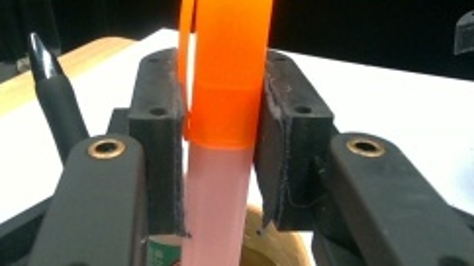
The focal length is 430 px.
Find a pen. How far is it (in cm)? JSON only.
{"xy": [53, 87], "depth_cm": 13.6}
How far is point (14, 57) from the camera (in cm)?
220.1
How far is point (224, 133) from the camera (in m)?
0.101
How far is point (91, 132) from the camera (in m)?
0.339
